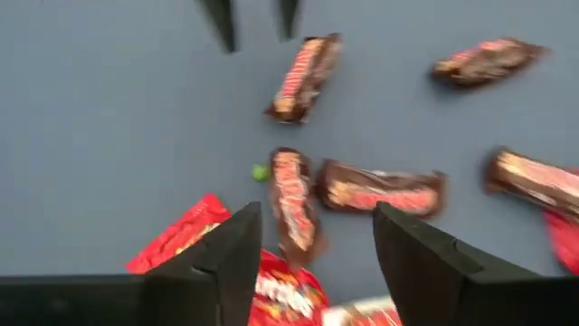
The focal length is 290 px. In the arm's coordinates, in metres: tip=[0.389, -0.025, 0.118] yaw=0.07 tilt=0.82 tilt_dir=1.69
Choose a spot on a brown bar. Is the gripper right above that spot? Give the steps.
Brown bar: at (353, 186)
Where the gripper would land: (313, 260)
Gap right in the image ≈ 0.031 m
Gap up in the image ≈ 0.050 m
Image right, in the arm's axes = (cos(yaw), sin(yaw)) = (cos(0.07), sin(0.07)) = (0.998, 0.070)
Image up, in the arm's axes = (-sin(yaw), cos(yaw)) = (-0.070, 0.998)
Move = gap right × image right + gap up × image up = 0.031 × (0.998, 0.070) + 0.050 × (-0.070, 0.998) = (0.027, 0.052) m
New position = tip + move = (0.389, -0.025) + (0.027, 0.052) = (0.416, 0.027) m
Distance to move = √(0.027² + 0.052²) = 0.059 m
Lined up (within 0.02 m)? 0.059 ≥ 0.02, so no
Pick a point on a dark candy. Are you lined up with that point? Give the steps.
Dark candy: at (487, 62)
Where the gripper would land: (313, 260)
Gap right in the image ≈ 0.157 m
Gap up in the image ≈ 0.163 m
Image right, in the arm's axes = (cos(yaw), sin(yaw)) = (cos(0.07), sin(0.07)) = (0.998, 0.070)
Image up, in the arm's axes = (-sin(yaw), cos(yaw)) = (-0.070, 0.998)
Move = gap right × image right + gap up × image up = 0.157 × (0.998, 0.070) + 0.163 × (-0.070, 0.998) = (0.145, 0.174) m
New position = tip + move = (0.389, -0.025) + (0.145, 0.174) = (0.534, 0.149) m
Distance to move = √(0.145² + 0.174²) = 0.226 m
Lined up (within 0.02 m)? 0.226 ≥ 0.02, so no
